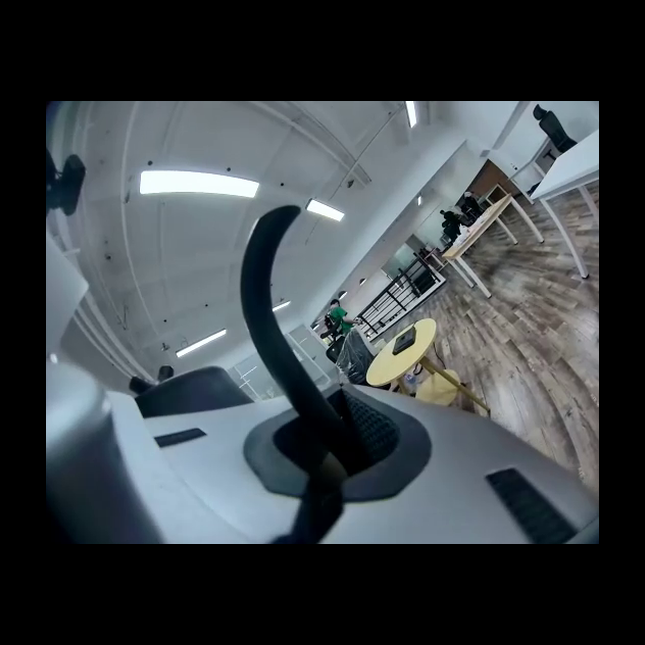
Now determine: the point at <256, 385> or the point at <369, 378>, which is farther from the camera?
The point at <256, 385>, it's more distant.
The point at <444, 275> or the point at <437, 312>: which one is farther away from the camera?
The point at <444, 275>, it's more distant.
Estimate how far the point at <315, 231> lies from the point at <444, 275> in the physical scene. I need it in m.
Around 4.01 m, point to point.
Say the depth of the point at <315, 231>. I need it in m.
Roughly 3.92 m.
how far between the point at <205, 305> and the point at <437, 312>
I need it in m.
That's roughly 5.23 m.
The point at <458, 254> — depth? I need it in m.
Estimated at 1.34 m.
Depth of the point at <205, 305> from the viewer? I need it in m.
Its depth is about 3.47 m.
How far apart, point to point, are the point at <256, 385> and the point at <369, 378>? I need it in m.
I'd say 4.20 m.
